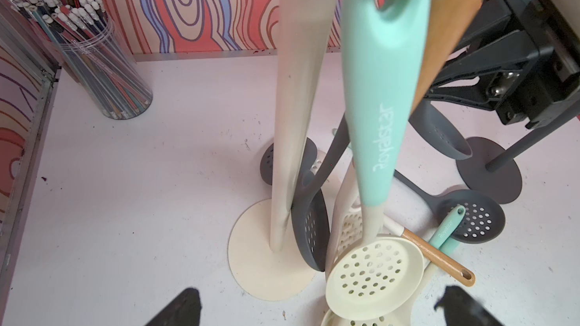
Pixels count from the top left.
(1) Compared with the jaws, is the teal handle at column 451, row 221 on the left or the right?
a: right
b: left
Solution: a: right
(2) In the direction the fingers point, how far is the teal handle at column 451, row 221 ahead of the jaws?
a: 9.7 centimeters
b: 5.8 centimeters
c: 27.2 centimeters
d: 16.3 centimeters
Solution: c: 27.2 centimeters
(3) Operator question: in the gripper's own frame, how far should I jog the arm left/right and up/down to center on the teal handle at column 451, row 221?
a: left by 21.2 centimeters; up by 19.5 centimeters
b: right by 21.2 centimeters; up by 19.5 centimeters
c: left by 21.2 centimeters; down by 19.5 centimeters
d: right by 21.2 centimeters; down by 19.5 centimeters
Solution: d: right by 21.2 centimeters; down by 19.5 centimeters
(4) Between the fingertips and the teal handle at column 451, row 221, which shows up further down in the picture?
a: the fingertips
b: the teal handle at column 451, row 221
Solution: a: the fingertips
